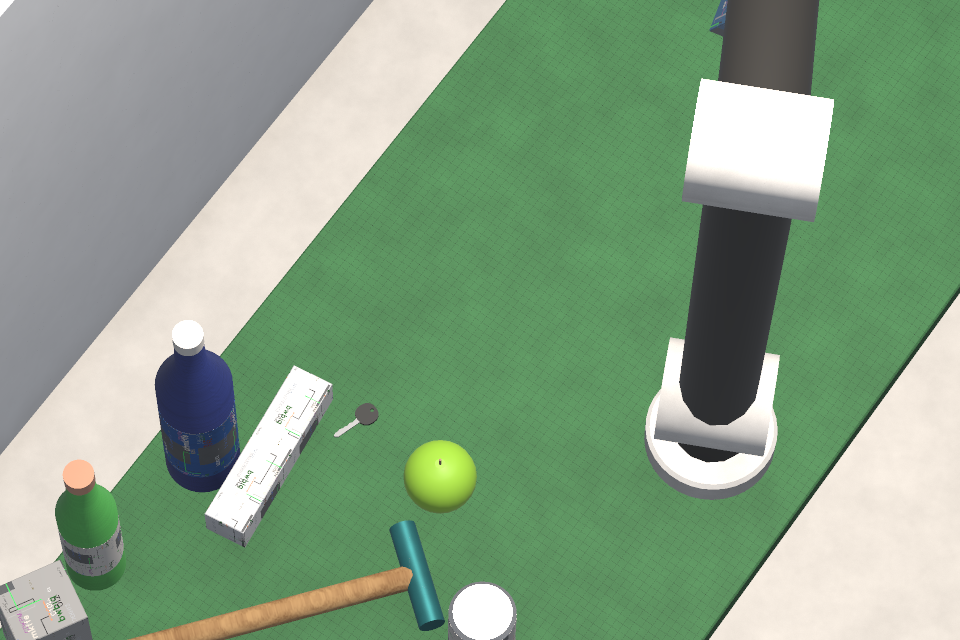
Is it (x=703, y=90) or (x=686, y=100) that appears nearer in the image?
(x=703, y=90)

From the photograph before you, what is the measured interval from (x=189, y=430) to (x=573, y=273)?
0.48 meters

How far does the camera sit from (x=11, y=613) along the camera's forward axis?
12.795 feet

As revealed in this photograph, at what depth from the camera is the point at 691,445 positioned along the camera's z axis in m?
4.05

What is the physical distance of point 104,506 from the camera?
12.823 ft

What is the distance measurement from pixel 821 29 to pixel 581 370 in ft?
1.57

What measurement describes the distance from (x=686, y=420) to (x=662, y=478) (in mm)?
132

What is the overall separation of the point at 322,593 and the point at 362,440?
182 mm

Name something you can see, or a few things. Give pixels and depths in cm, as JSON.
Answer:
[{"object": "hammer", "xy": [330, 597], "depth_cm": 402.0}, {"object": "key", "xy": [361, 418], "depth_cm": 412.5}]

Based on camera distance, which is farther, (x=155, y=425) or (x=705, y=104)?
(x=155, y=425)

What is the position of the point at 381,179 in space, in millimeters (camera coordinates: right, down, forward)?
(-103, -147, 4243)

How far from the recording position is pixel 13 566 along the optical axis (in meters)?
4.71

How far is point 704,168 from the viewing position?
329.2 cm

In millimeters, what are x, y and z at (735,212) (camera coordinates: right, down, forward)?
(213, -90, 3376)

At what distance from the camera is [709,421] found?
13.024 ft

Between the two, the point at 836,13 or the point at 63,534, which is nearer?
the point at 63,534

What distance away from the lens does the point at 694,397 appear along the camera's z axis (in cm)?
392.4

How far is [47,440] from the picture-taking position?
4.77 metres
